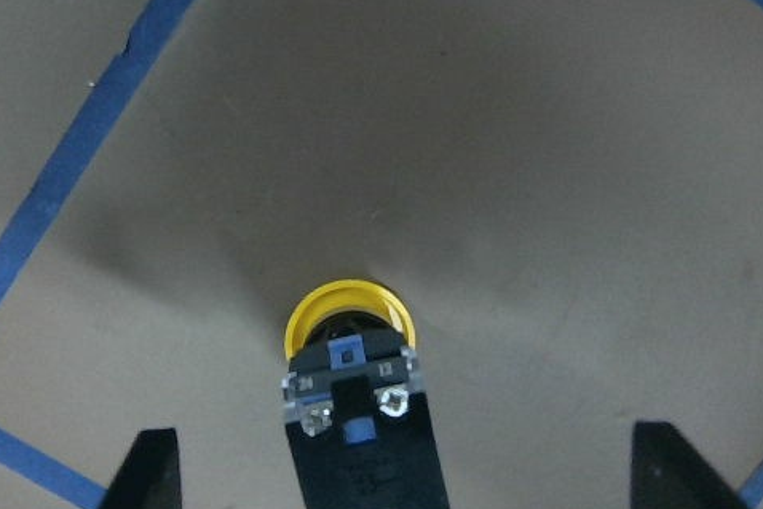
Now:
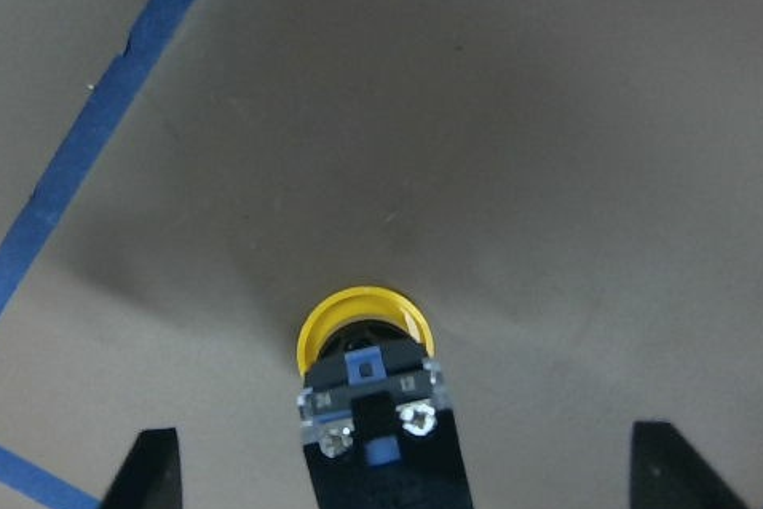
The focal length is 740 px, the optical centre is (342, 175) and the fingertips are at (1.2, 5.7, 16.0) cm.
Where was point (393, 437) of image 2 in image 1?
[370, 418]
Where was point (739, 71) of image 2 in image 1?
[711, 80]
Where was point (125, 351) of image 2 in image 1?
[120, 338]
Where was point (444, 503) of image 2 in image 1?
[417, 480]
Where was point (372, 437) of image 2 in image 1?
[350, 418]
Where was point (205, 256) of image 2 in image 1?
[198, 247]
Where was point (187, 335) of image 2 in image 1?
[180, 323]
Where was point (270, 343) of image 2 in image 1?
[259, 331]
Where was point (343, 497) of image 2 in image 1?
[322, 472]
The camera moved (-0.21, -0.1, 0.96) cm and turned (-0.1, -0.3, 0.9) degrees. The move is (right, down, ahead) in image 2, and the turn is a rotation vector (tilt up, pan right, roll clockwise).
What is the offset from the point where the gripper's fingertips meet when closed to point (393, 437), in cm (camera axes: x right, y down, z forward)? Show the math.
Same point in image 1: (370, 418)
Lens distortion: small
With the camera's turn undone = (370, 418) rotated by (0.1, 0.3, -0.9) degrees = (378, 416)
Disparity in y = 416 - 437 = -21 px
Pixels from centre = 416 - 175 = 241 px
Depth = (focal length × move down - pixels from centre × move ahead) / disparity = (740 × (-0.1) - 241 × 0.96) / (-21) = (-74 - 231.36) / (-21) = -305.36 / (-21) = 14.5 cm
Right of the camera = (x - centre x) × depth / focal length = (393 - 342) × 14.5 / 740 = 1.0 cm
Down from the camera = (y - centre y) × depth / focal length = (437 - 175) × 14.5 / 740 = 5.1 cm
Offset = (right, down, depth) - fingertips = (1.0, 5.1, 14.5) - (1.2, 5.7, 16.0) = (-0.2, -0.6, -1.5) cm
Between the fingers? yes
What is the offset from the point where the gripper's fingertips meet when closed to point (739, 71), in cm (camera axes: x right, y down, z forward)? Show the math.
Same point in image 1: (711, 80)
Lens distortion: small
With the camera's turn undone = (711, 80) rotated by (0.1, 0.3, -0.9) degrees = (714, 73)
Disparity in x = 714 - 739 = -25 px
Pixels from centre = 714 - 342 = 372 px
Depth = (focal length × move right - pixels from centre × move ahead) / disparity = (740 × (-0.21) - 372 × 0.96) / (-25) = (-155.4 - 357.12) / (-25) = -512.52 / (-25) = 20.5 cm
Right of the camera = (x - centre x) × depth / focal length = (739 - 342) × 20.5 / 740 = 11.0 cm
Down from the camera = (y - centre y) × depth / focal length = (71 - 175) × 20.5 / 740 = -2.9 cm
Offset = (right, down, depth) - fingertips = (11.0, -2.9, 20.5) - (1.2, 5.7, 16.0) = (9.8, -8.6, 4.5) cm
Between the fingers? no
